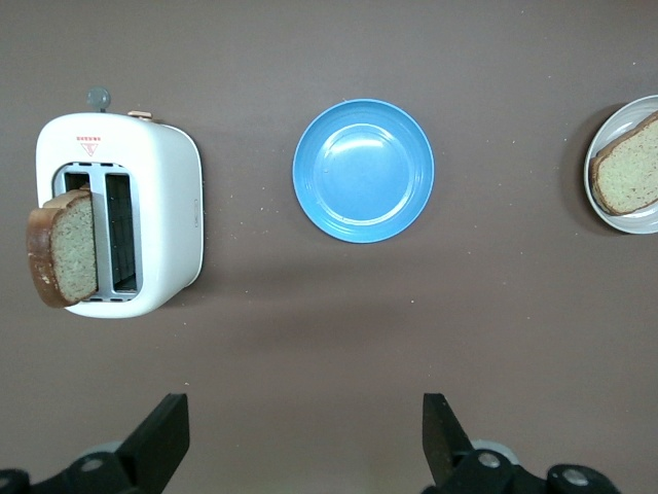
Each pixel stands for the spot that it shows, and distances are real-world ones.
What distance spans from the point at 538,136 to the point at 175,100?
52.6 cm

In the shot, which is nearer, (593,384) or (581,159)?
(581,159)

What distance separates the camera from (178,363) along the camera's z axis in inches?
24.71

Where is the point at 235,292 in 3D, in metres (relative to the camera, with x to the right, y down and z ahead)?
(-0.148, 0.063, 0.609)

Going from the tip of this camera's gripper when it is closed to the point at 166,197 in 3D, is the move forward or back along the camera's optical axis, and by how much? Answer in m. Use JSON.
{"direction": "forward", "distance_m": 0.272}

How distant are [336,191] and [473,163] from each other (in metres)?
0.21

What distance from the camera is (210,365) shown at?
0.63 meters

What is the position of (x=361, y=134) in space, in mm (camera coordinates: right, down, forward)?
(41, -166, 565)

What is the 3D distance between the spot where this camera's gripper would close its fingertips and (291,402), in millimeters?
522

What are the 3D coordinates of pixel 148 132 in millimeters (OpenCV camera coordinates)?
(-196, -127, 421)

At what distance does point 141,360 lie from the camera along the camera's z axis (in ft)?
2.05

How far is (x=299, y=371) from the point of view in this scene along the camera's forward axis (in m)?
0.64

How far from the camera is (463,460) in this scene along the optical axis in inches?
4.23

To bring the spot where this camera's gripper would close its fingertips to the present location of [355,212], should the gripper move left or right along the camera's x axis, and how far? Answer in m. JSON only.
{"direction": "right", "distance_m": 0.044}

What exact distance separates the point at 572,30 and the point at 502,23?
10.2 cm

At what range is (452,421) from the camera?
12.7 cm

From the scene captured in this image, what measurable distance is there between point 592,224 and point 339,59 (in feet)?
1.50

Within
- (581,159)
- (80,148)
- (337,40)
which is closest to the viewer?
(80,148)

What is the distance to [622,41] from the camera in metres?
0.56

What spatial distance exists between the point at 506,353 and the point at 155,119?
645 mm

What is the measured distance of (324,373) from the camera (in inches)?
25.26

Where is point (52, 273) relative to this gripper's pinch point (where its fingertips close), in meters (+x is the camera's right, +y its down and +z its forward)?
(-0.243, -0.043, 0.193)

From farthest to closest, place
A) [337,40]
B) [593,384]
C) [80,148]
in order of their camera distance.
[593,384] → [337,40] → [80,148]

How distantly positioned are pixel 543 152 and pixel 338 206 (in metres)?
0.32

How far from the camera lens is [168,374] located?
0.63m

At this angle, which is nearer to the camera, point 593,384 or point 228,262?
point 228,262

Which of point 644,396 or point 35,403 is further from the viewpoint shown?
point 644,396
